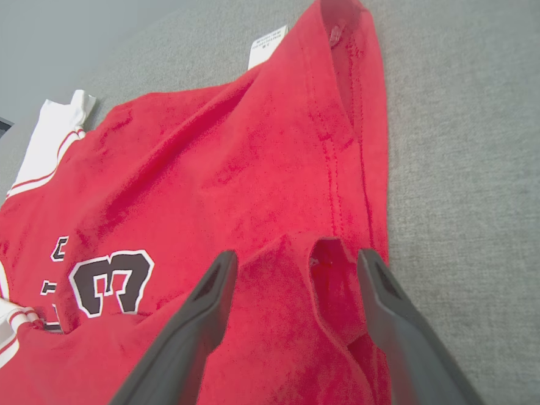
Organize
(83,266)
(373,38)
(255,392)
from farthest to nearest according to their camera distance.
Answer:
(83,266)
(373,38)
(255,392)

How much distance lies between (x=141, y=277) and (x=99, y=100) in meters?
0.23

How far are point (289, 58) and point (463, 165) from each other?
94 mm

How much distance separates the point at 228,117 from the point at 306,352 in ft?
0.44

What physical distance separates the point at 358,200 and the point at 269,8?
0.574 ft

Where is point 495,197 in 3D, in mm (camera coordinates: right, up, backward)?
(85, 2, -107)

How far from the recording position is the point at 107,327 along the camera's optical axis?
0.593ft

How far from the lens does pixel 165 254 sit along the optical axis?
0.18m

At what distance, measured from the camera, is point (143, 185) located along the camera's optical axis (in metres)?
0.21

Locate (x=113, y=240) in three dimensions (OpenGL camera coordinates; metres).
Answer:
(-0.105, -0.026, -0.211)

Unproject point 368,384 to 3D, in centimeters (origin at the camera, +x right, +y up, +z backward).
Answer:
(3.6, -6.6, -10.5)

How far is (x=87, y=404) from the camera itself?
170mm

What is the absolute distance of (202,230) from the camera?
0.552ft

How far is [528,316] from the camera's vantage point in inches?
3.65

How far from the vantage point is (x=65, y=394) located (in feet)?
0.60

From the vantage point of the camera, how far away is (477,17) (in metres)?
0.13

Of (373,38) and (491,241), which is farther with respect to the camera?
(373,38)

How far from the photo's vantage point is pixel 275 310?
12.8cm

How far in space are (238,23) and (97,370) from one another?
255mm

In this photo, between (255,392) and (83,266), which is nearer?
(255,392)

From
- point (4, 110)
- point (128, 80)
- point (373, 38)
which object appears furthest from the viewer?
point (4, 110)

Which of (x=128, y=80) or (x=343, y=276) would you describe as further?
(x=128, y=80)

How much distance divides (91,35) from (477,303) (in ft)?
2.61
